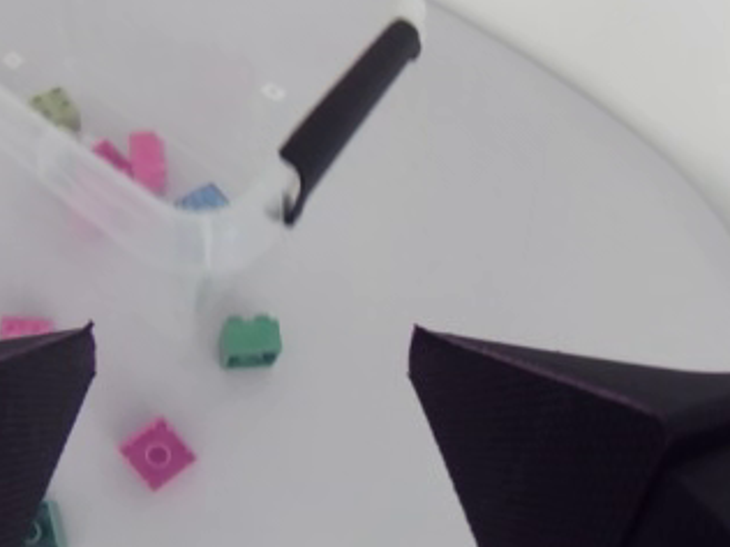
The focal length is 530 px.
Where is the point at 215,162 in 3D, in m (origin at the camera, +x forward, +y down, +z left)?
(0.364, -0.080, 0.107)

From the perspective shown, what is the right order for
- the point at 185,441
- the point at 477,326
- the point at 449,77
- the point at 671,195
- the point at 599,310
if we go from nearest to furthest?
the point at 185,441
the point at 477,326
the point at 599,310
the point at 449,77
the point at 671,195

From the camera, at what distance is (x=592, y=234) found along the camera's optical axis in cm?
46.2

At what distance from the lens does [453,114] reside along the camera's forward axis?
0.473 meters

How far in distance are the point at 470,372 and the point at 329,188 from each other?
315 millimetres

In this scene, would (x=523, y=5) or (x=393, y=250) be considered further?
(x=523, y=5)

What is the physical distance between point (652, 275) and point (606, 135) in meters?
0.179

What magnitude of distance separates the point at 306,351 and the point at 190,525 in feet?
0.419

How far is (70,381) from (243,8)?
262 mm

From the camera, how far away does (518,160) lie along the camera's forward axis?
0.473m

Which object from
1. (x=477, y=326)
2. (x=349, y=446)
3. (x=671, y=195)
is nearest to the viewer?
(x=349, y=446)

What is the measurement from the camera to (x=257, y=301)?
33.0 centimetres

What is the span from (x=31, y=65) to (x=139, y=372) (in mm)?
283

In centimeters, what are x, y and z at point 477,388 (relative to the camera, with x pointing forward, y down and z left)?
(8.5, 1.9, -1.9)

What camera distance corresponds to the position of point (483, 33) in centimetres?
56.8

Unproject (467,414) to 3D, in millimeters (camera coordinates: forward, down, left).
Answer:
(88, 24, -18)

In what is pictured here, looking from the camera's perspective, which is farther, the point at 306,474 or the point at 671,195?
the point at 671,195

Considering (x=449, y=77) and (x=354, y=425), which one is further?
(x=449, y=77)

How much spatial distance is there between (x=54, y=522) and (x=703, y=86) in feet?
2.348

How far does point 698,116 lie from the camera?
1.751 ft

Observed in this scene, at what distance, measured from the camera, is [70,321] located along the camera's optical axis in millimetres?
281

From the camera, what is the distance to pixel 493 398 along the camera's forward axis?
0.264ft

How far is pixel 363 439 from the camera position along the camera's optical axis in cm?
31.2
